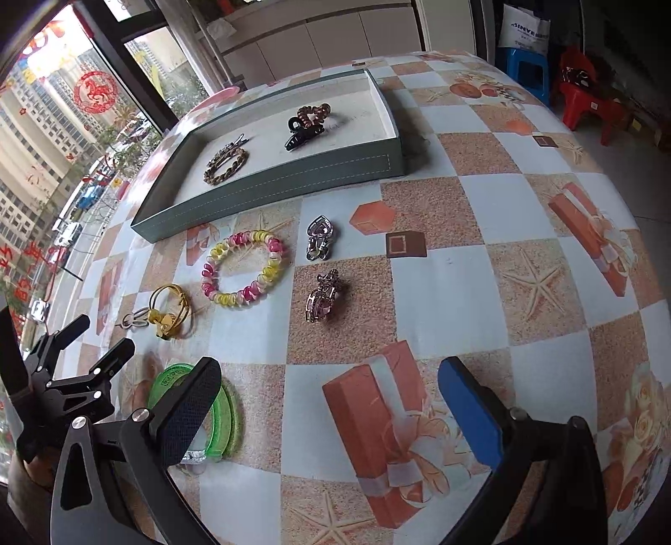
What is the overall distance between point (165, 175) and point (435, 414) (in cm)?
39.2

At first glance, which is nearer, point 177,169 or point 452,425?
point 452,425

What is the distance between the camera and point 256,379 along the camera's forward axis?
14.7cm

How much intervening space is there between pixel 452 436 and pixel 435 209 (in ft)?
0.47

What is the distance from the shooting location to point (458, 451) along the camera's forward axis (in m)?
0.10

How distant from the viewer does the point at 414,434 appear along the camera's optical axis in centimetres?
10.9

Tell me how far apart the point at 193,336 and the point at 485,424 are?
19.1cm

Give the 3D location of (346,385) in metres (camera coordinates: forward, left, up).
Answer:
(0.131, -0.009, -0.053)

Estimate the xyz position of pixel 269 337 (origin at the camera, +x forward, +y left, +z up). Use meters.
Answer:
(0.157, 0.037, -0.032)

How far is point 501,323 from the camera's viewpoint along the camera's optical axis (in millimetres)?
119

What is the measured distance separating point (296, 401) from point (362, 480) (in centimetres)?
5.8

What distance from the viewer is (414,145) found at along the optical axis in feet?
0.65

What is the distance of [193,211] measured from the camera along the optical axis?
21.4 cm

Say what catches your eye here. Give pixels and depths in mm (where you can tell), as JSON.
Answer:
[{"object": "green bangle", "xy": [225, 414]}, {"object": "yellow hair tie", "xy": [169, 312]}, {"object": "green tray", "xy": [268, 184], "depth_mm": 193}]

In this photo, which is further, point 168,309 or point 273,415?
point 168,309

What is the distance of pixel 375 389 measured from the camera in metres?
0.13

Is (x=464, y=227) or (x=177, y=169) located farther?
(x=177, y=169)

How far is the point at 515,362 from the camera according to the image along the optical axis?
0.352 ft
